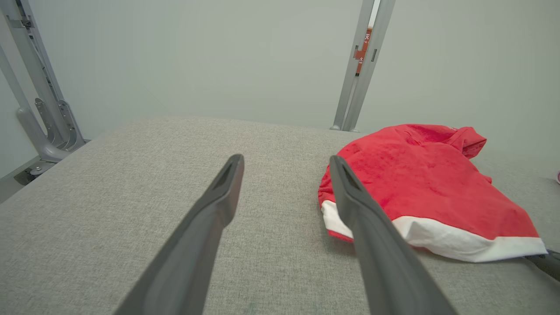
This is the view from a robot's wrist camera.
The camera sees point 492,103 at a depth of 67.6 centimetres.
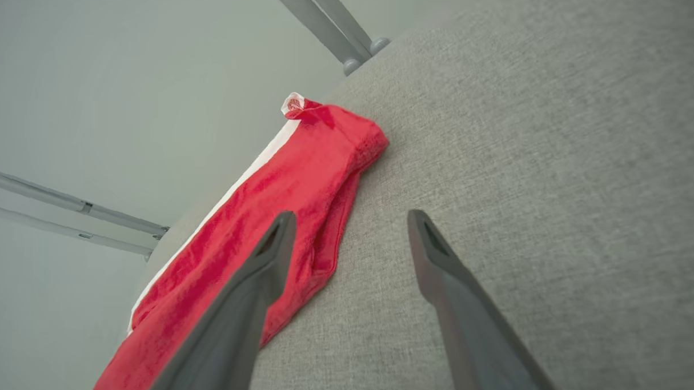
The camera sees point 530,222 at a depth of 11.3 centimetres.
